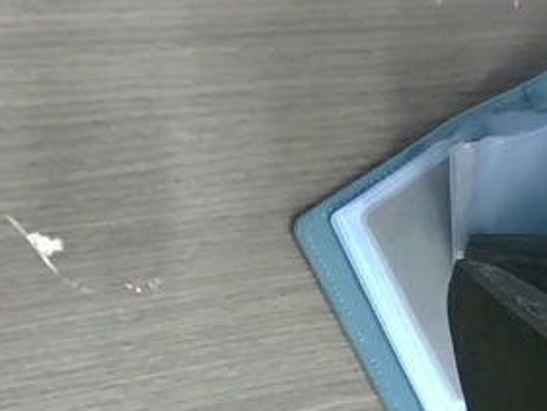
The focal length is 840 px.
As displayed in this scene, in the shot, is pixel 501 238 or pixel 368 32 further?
pixel 368 32

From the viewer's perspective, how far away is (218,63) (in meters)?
0.280

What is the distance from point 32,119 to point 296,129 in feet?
0.296

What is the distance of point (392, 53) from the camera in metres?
0.304

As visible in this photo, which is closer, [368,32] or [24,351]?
[24,351]

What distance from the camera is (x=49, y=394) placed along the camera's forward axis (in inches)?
10.64

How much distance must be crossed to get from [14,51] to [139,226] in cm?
6.9

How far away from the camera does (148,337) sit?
0.921ft

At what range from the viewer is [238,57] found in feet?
0.926

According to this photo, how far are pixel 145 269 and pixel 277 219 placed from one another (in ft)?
0.162

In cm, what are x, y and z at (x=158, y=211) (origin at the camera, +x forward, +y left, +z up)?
(27.7, 3.8, -0.2)

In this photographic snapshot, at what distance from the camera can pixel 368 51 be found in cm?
30.1

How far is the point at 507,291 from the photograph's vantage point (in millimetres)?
125

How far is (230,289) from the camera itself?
29.0 centimetres

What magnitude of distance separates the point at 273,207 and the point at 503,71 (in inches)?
4.16

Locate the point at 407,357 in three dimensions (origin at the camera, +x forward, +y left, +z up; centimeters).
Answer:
(31.0, -4.8, -5.5)

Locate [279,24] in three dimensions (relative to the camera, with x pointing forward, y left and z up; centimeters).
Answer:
(28.7, -0.2, 6.2)

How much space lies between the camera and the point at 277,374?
0.300 meters

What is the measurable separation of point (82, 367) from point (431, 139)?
14.5cm

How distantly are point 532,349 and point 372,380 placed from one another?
206mm
